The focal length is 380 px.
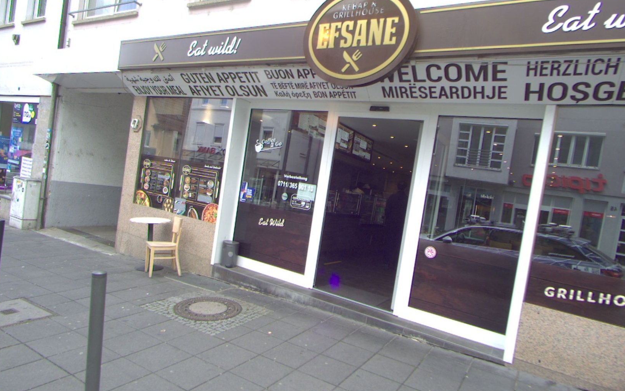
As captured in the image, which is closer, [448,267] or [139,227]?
[448,267]

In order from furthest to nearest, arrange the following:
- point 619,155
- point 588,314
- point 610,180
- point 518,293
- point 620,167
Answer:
1. point 610,180
2. point 620,167
3. point 619,155
4. point 518,293
5. point 588,314

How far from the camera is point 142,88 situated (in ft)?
22.0

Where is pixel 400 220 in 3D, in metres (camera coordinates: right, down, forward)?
(1.74, 0.48, 7.56)

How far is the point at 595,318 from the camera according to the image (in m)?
3.32

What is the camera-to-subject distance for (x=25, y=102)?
9.33 meters

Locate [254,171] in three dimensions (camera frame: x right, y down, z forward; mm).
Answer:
(-929, -370, 6159)

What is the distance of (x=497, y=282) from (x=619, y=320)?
3.44ft

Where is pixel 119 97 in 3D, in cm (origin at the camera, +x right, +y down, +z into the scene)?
(-476, -231, 957)

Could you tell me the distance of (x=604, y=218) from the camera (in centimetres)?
1141

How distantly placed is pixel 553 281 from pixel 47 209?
9556 mm

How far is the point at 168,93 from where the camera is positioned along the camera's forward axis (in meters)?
6.46

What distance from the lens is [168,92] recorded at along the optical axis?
6.42 meters

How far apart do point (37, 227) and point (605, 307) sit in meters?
10.0

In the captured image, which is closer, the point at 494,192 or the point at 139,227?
the point at 139,227

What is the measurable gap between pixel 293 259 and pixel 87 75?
209 inches

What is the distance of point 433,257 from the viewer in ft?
14.4

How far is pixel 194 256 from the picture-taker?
19.6 ft

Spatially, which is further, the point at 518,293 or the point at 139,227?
the point at 139,227

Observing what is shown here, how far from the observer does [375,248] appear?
10.2m

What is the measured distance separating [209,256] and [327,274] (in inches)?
75.8

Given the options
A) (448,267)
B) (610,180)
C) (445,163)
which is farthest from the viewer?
(610,180)

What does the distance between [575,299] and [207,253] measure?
15.4 feet
